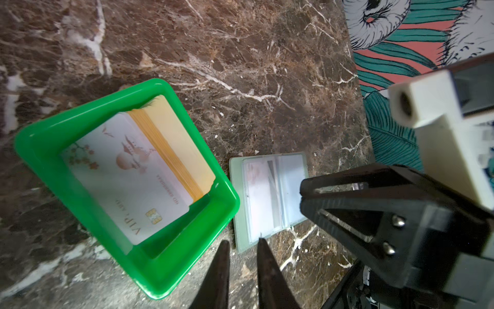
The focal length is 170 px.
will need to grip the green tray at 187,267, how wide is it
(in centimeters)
13.4 cm.

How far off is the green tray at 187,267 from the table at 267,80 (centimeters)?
25.6 cm.

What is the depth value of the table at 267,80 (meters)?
0.282 m.

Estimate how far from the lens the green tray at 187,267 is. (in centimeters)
13.5 cm.

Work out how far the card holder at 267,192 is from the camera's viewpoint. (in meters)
0.237 m.

